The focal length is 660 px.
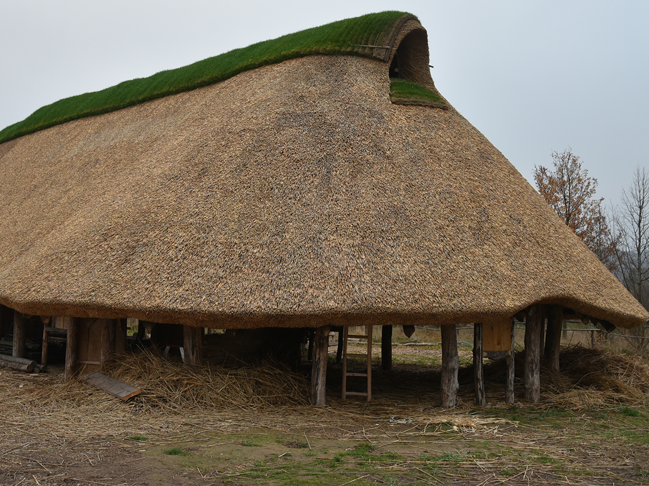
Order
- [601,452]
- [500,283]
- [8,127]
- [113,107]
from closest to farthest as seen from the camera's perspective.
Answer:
[601,452] → [500,283] → [113,107] → [8,127]

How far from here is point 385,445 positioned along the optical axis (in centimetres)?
859

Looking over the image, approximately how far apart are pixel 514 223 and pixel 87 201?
8.96 m

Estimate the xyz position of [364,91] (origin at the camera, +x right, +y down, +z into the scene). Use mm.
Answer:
(832, -3195, 13750)

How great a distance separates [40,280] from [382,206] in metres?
6.19

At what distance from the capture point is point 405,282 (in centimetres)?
981

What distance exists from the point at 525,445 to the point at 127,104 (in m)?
15.1

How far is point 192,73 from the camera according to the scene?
59.7 feet

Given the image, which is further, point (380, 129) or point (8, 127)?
point (8, 127)

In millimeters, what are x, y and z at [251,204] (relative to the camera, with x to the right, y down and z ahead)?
(-1247, -653, 11080)

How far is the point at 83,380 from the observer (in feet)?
40.1

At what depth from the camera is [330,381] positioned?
13925 mm

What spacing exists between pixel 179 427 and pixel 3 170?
48.0 feet

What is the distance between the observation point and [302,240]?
1025 cm

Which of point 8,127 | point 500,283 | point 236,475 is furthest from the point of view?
point 8,127

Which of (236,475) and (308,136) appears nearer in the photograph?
(236,475)

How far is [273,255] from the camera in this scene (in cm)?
1013

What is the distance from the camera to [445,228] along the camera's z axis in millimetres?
10905

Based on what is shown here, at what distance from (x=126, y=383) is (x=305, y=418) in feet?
11.2

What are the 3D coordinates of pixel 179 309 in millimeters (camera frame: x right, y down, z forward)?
(-2171, 989, 9725)

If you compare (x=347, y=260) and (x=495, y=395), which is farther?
(x=495, y=395)

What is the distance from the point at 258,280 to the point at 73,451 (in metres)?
3.46

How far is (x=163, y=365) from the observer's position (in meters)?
11.6
